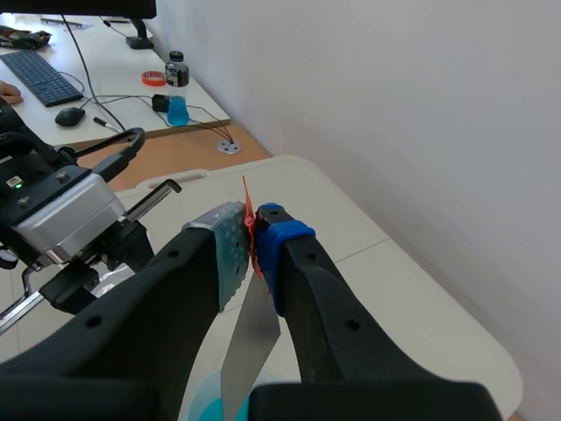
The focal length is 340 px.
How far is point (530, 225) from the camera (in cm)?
52.2
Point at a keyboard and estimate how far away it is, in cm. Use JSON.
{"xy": [46, 82], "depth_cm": 112.6}
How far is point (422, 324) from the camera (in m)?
0.472
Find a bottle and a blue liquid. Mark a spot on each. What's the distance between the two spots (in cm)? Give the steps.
Bottle: pixel (176, 69), depth ~ 97.7 cm
Blue liquid: pixel (178, 116), depth ~ 109.3 cm
Gap in the image plane ~ 10.7 cm
Depth gap = 109.3 - 97.7 = 11.6 cm
Straight-line distance = sqrt(gap in the image plane**2 + depth gap**2) = sqrt(10.7**2 + 11.6**2) = 15.8 cm
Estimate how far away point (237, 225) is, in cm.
12.0
